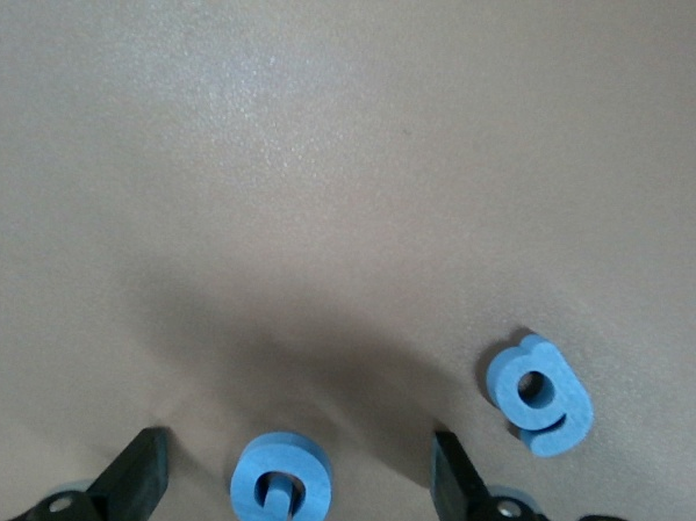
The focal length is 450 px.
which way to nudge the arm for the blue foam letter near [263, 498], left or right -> Confirmed: left.
